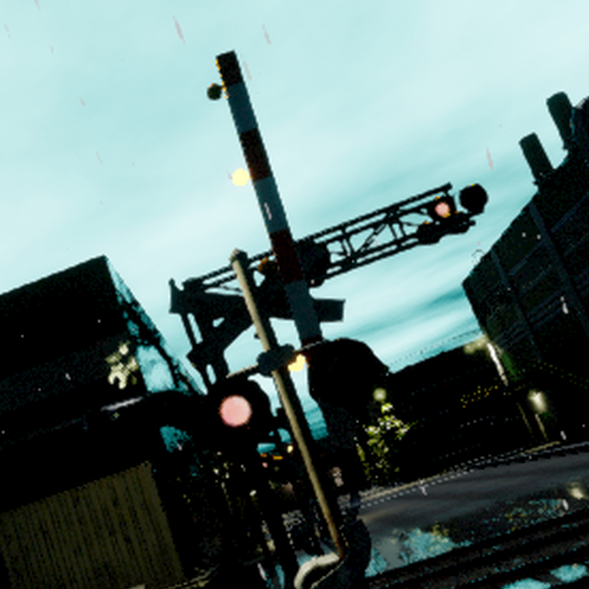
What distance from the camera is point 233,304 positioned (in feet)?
25.9

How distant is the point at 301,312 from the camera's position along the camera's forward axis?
304 inches

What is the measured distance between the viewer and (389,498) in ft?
190

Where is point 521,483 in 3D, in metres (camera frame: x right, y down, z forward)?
(10.07, 8.87, 32.35)

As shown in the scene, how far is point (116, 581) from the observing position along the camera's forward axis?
43.3ft

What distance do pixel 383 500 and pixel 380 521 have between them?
22778 mm

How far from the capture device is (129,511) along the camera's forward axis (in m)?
13.7

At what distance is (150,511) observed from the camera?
1369 centimetres

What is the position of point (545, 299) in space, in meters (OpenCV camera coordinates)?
(16.09, 0.96, 49.70)

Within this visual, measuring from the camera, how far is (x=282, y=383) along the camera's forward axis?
7425mm

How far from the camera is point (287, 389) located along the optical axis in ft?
24.3

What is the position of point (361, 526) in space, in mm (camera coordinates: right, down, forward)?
(641, 2337, 6725)

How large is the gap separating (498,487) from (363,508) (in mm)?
22105

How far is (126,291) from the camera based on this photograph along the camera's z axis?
2244 cm
